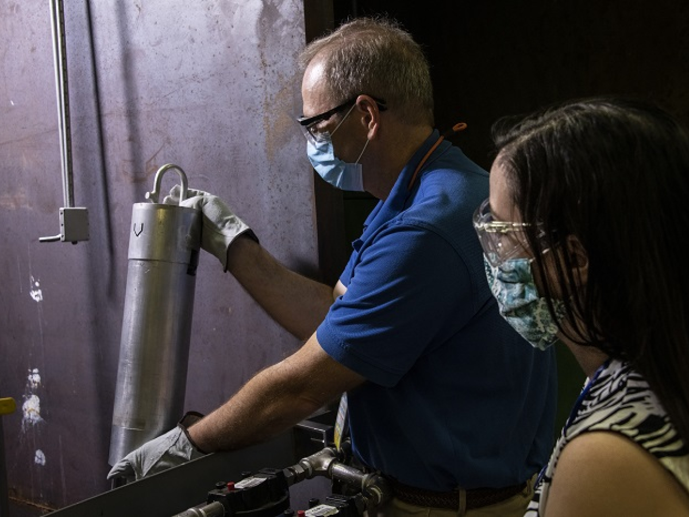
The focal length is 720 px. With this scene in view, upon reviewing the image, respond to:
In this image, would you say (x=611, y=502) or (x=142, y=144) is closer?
(x=611, y=502)

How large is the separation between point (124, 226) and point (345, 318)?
1.03m

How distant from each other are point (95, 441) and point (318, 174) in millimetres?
1088

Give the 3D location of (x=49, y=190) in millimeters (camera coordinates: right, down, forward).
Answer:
(-881, -202, 2143)

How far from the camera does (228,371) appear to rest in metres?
1.85

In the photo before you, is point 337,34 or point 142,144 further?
point 142,144

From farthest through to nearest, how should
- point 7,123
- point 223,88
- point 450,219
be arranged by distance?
1. point 7,123
2. point 223,88
3. point 450,219

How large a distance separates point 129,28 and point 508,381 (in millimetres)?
1360

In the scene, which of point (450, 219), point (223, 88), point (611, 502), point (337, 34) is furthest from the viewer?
point (223, 88)

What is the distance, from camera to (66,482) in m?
2.19

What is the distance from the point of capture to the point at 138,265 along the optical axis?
1.49 metres

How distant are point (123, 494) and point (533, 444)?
2.41 ft

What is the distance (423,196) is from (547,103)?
5.80ft

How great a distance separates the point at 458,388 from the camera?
123 cm

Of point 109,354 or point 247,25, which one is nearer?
point 247,25

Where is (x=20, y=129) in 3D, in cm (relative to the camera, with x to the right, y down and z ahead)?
(-99, -39, 219)

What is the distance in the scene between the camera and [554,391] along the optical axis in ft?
4.60

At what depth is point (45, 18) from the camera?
2.06 metres

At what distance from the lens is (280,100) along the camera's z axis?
1.68 meters

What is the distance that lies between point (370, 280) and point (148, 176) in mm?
978

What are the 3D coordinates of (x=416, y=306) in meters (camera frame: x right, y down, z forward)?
(0.11, 0.08, 1.14)

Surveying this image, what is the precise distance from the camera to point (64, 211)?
6.07 feet

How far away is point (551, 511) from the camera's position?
0.68 m
